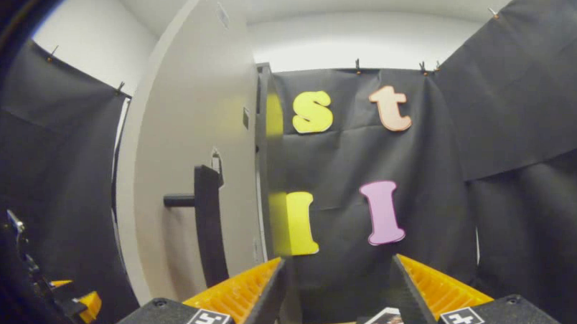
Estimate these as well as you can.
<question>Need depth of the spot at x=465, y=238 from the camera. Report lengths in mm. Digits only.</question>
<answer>923</answer>
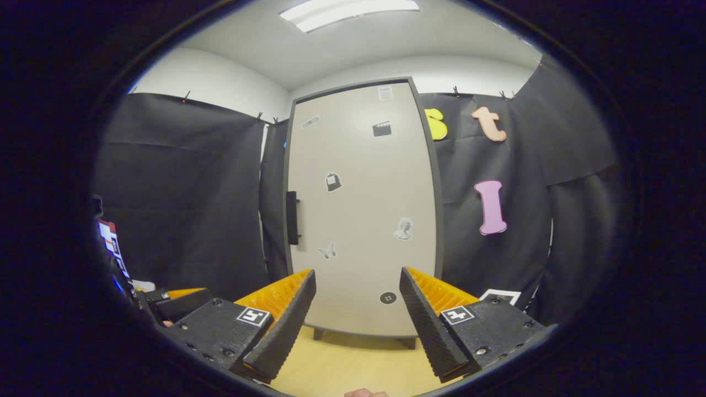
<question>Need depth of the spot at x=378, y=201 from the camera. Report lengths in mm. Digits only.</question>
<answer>403</answer>
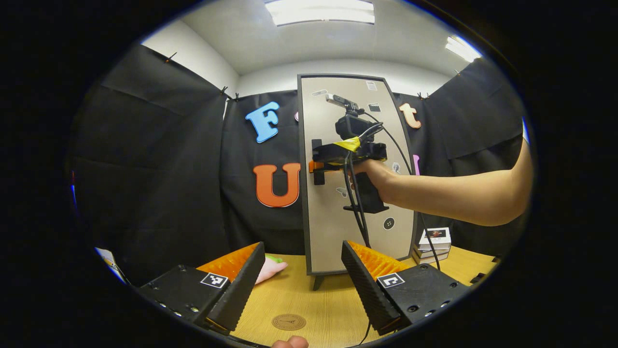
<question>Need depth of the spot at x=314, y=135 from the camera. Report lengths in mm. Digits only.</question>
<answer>444</answer>
